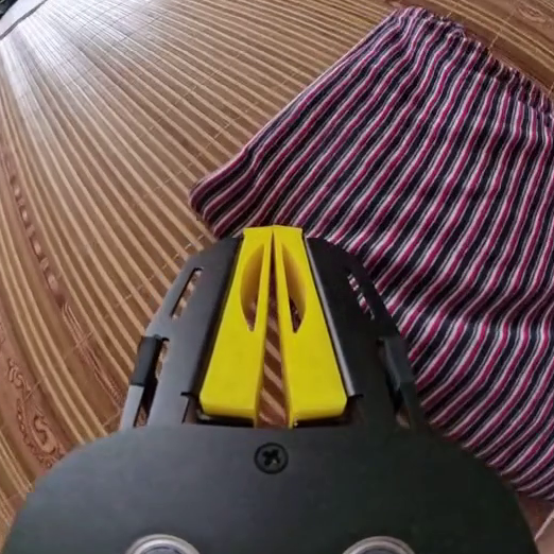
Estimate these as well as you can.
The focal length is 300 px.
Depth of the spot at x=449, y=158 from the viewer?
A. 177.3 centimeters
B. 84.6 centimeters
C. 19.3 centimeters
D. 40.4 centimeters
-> C
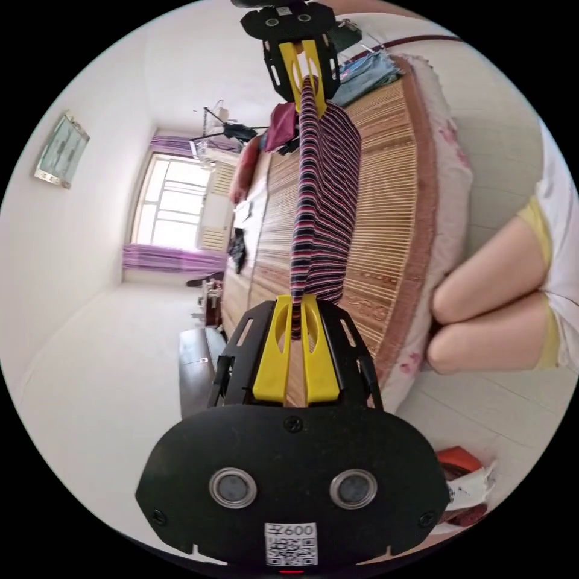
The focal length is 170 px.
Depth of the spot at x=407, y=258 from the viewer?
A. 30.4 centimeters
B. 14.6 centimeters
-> A
